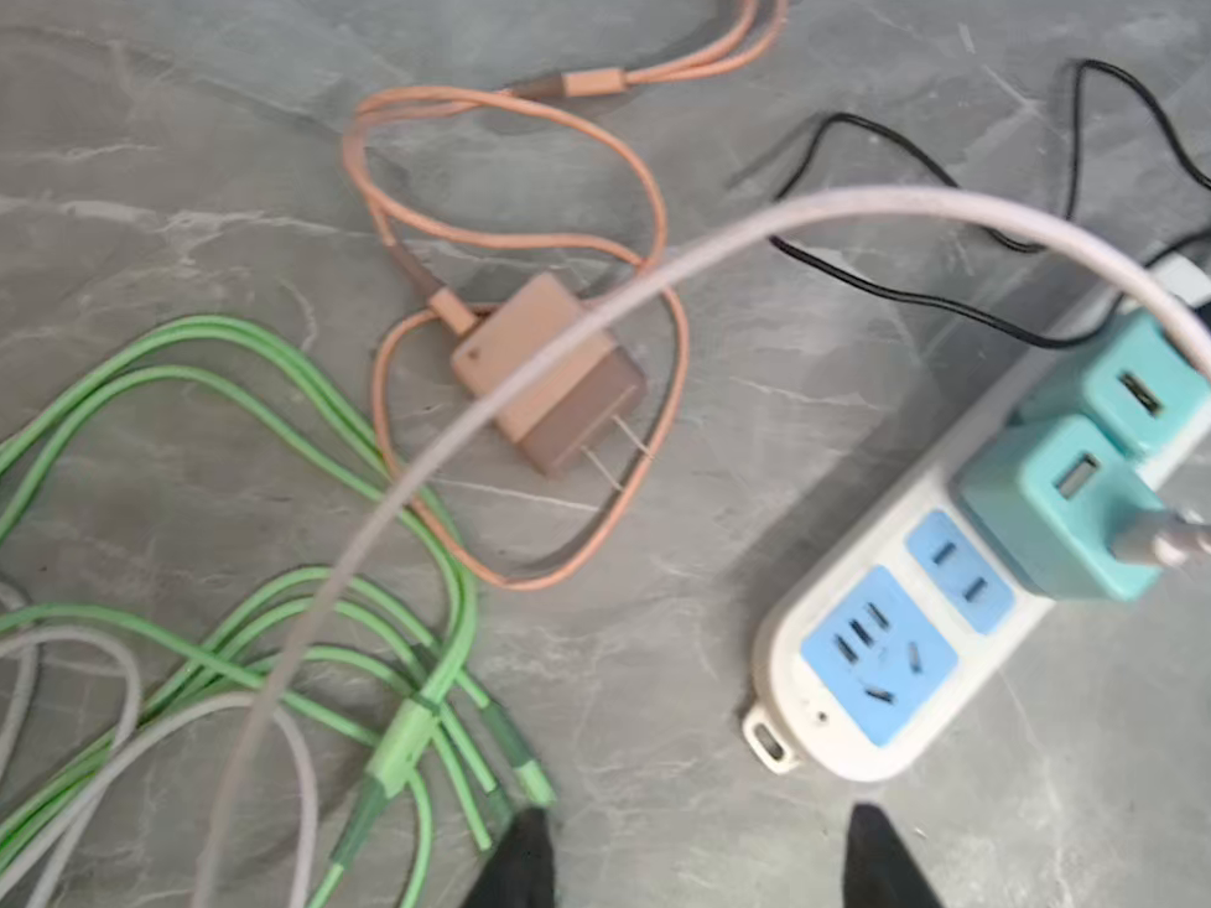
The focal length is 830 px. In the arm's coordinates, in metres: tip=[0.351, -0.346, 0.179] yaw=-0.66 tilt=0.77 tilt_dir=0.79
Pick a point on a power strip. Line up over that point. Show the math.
Power strip: pixel (882, 644)
Going straight down, the gripper lands at: (646, 725)
Offset right in the image ≈ 0.065 m
Offset up in the image ≈ 0.021 m
Image right, in the arm's axes = (cos(yaw), sin(yaw)) = (cos(-0.66), sin(-0.66)) = (0.790, -0.613)
Image up, in the arm's axes = (-sin(yaw), cos(yaw)) = (0.613, 0.790)
Move = offset right × image right + offset up × image up = 0.065 × (0.790, -0.613) + 0.021 × (0.613, 0.790) = (0.064, -0.023) m
Goal = tip + move = (0.351, -0.346) + (0.064, -0.023) = (0.415, -0.369) m
Distance to move = √(0.064² + (-0.023)²) = 0.068 m
Lined up to begin with (within 0.02 m)? 0.068 ≥ 0.02, so no
